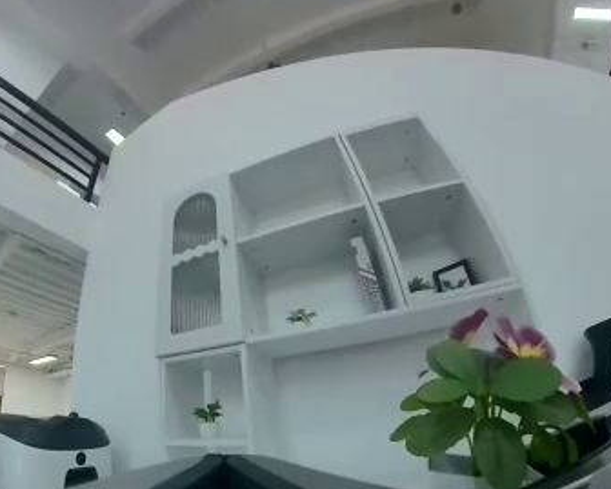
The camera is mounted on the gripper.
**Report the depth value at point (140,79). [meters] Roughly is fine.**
3.19 meters

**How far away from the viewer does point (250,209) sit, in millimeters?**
1115 millimeters

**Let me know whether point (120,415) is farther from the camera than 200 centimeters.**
no

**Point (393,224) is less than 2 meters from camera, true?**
yes

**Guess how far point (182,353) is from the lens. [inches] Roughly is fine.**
26 inches

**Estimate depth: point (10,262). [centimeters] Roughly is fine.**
163 centimeters

